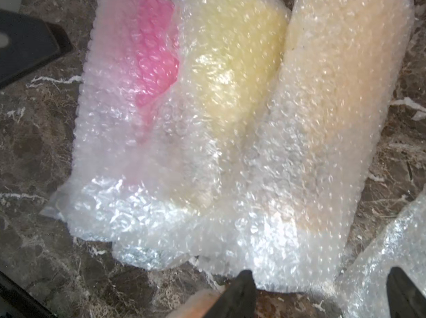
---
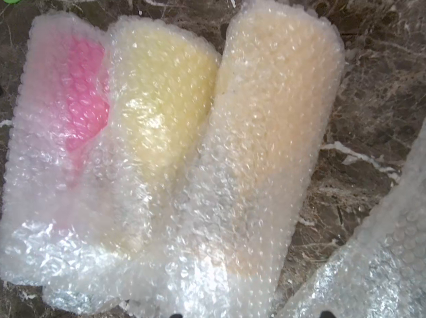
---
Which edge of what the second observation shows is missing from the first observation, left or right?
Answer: right
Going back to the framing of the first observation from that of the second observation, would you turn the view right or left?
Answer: left
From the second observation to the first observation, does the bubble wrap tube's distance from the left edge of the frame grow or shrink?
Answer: grow
